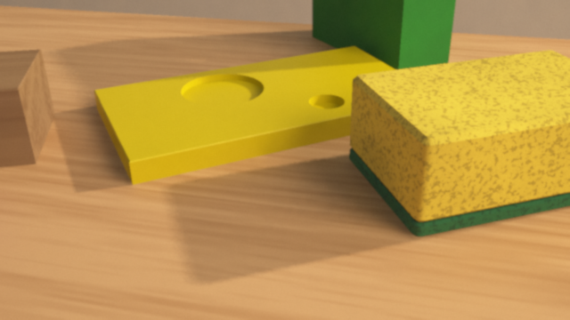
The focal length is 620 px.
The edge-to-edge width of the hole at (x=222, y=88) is 4.3cm.
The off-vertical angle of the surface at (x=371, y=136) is 0 degrees.
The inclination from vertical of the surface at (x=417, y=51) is 0 degrees.
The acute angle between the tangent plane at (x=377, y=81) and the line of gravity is 90 degrees.
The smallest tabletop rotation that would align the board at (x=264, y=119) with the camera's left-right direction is 25 degrees.
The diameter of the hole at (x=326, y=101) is 1.8cm.
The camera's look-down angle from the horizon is 29 degrees.
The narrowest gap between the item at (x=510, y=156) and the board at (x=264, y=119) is 1.9cm.
